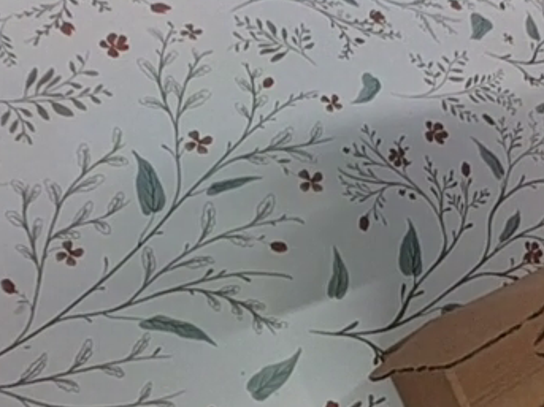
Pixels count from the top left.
camera depth of the spot at pixel <159, 311> (inches) = 9.5
estimated depth of the spot at pixel <226, 350> (inches) = 9.5
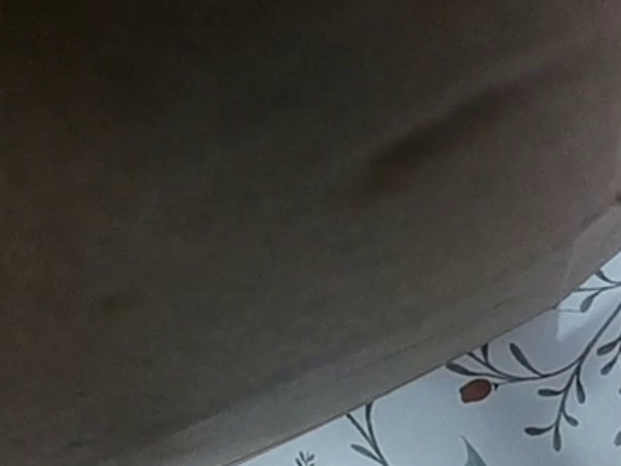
camera depth of the spot at pixel <299, 451> (inches) = 7.7
estimated depth of the spot at pixel <577, 296> (inches) = 6.7
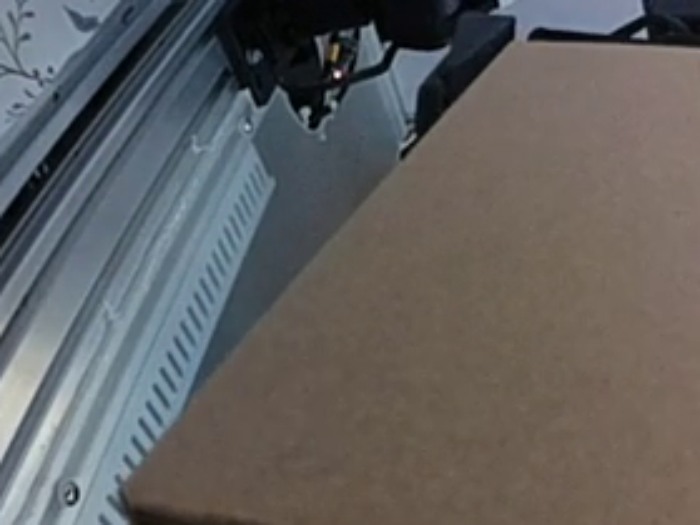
camera depth of the spot at pixel <121, 347> (inches) = 15.5
estimated depth of the spot at pixel <6, 51> (inches) = 13.4
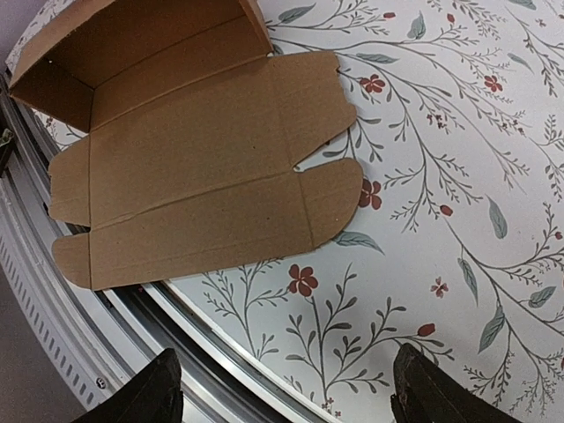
camera depth of the spot at pixel <415, 24> (inches) = 7.0
estimated depth of the spot at pixel <102, 41> (inches) = 7.3
